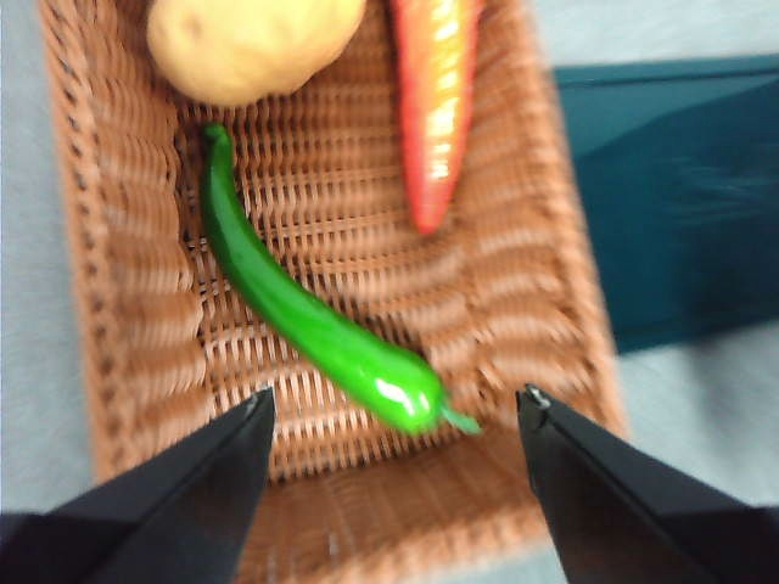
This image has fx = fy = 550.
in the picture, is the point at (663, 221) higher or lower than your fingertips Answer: higher
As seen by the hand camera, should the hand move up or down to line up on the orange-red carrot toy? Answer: up
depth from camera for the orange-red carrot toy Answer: 249 mm
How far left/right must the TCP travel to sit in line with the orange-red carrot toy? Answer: right by 16 mm
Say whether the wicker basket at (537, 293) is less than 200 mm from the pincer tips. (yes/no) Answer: yes
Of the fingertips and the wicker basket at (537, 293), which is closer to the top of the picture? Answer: the wicker basket at (537, 293)
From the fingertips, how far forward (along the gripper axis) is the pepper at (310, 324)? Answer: 93 mm
